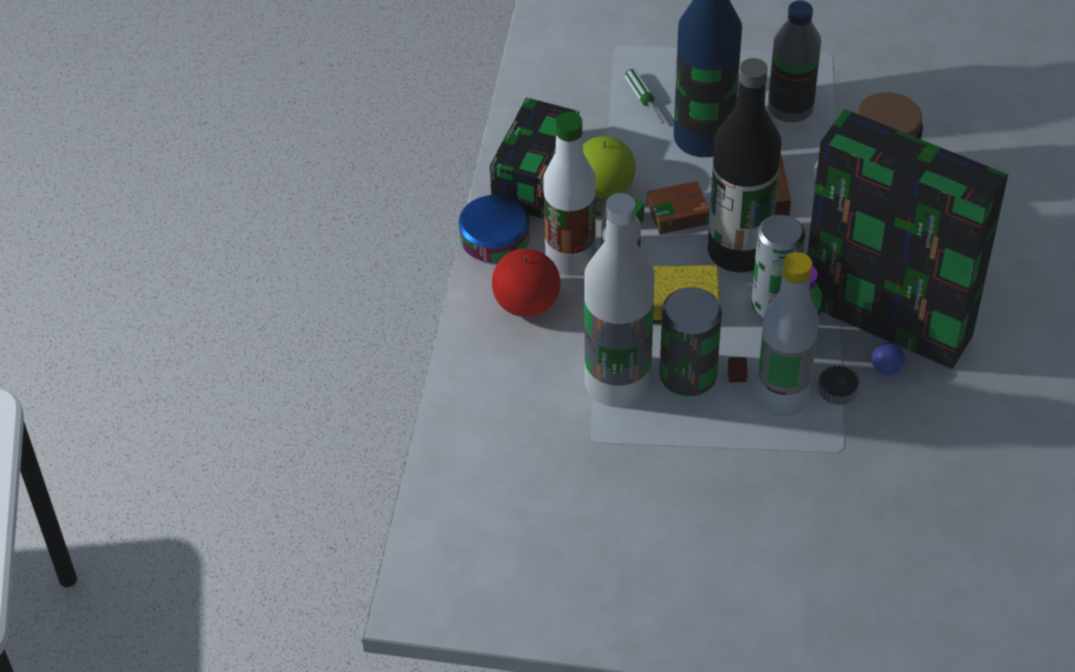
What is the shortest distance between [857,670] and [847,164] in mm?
539

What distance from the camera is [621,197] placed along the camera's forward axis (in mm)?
2277

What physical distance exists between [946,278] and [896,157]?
0.513ft

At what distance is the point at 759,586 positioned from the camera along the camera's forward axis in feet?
7.649

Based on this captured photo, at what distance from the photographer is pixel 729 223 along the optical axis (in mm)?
2541

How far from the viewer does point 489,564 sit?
2356 mm

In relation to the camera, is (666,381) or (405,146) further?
(405,146)

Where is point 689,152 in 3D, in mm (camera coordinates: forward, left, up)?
(2723, -188, 228)

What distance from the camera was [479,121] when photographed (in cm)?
400.1

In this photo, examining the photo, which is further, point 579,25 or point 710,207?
point 579,25

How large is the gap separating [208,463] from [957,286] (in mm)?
1525

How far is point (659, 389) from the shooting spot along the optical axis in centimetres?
249.8

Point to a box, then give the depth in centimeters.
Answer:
(678, 207), 263.9 centimeters

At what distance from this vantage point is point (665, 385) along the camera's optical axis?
2492mm

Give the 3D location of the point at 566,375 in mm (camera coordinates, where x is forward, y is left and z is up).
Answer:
(2513, -33, -46)

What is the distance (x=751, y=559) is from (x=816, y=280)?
0.362 meters

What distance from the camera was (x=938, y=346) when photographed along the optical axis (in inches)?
98.08
